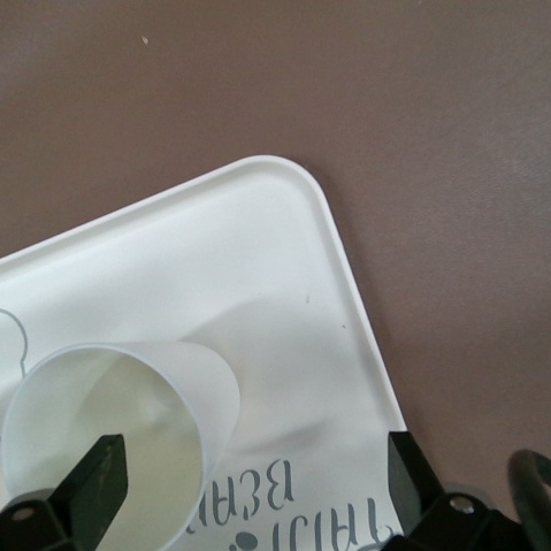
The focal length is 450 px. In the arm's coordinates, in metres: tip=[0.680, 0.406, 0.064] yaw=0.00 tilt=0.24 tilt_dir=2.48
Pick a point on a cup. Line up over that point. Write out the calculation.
Cup: pixel (174, 411)
Going straight down, the gripper lands at: (287, 399)
Gap right in the image ≈ -0.058 m
Gap up in the image ≈ -0.006 m
Image right, in the arm's axes = (cos(yaw), sin(yaw)) = (cos(0.00), sin(0.00)) = (1.000, 0.000)
Image up, in the arm's axes = (-sin(yaw), cos(yaw)) = (0.000, 1.000)
Move = gap right · image right + gap up · image up = -0.058 · (1.000, 0.000) + (-0.006) · (0.000, 1.000) = (-0.058, -0.006) m
Target = tip + move = (0.680, 0.406) + (-0.058, -0.006) = (0.622, 0.400) m
Distance to move = √((-0.058)² + (-0.006)²) = 0.058 m
Already lined up (within 0.02 m)? 0.058 ≥ 0.02, so no
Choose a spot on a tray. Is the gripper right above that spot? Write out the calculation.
Tray: pixel (228, 263)
Going straight down, the gripper lands at: (287, 399)
Gap right in the image ≈ -0.029 m
Gap up in the image ≈ 0.070 m
Image right, in the arm's axes = (cos(yaw), sin(yaw)) = (cos(0.00), sin(0.00)) = (1.000, 0.000)
Image up, in the arm's axes = (-sin(yaw), cos(yaw)) = (0.000, 1.000)
Move = gap right · image right + gap up · image up = -0.029 · (1.000, 0.000) + 0.070 · (0.000, 1.000) = (-0.029, 0.070) m
Target = tip + move = (0.680, 0.406) + (-0.029, 0.070) = (0.651, 0.476) m
Distance to move = √((-0.029)² + 0.070²) = 0.076 m
Lined up (within 0.02 m)? 0.076 ≥ 0.02, so no
